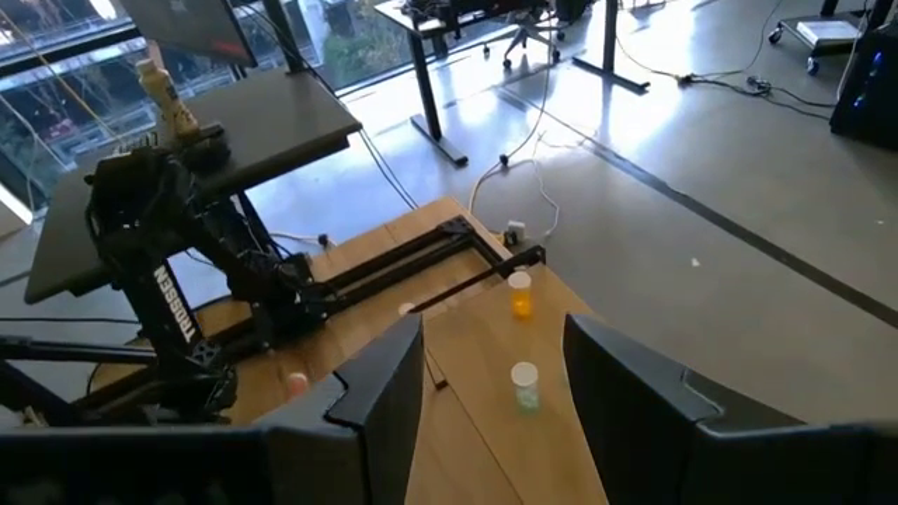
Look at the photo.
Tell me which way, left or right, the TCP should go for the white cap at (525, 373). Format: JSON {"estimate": "right"}
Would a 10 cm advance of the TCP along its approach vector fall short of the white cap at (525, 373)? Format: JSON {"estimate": true}
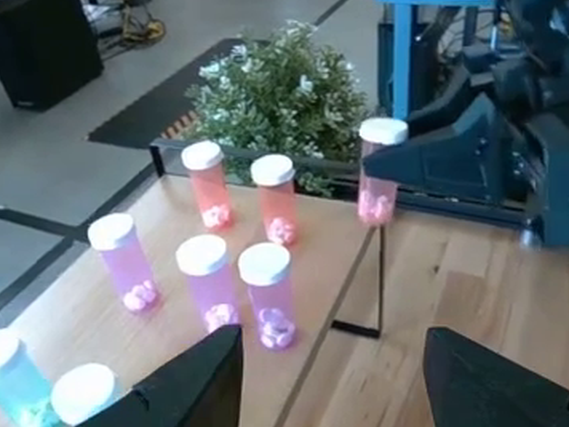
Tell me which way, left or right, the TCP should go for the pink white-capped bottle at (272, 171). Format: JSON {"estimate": "left"}
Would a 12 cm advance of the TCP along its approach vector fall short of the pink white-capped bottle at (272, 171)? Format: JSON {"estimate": true}
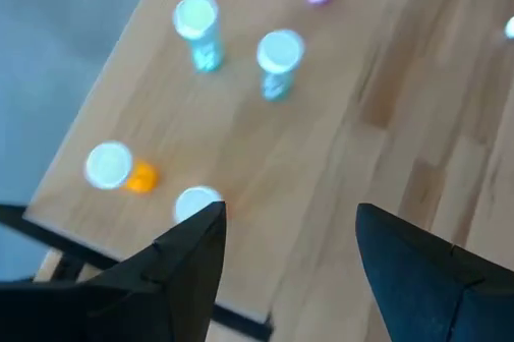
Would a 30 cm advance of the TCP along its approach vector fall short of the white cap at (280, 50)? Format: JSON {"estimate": false}
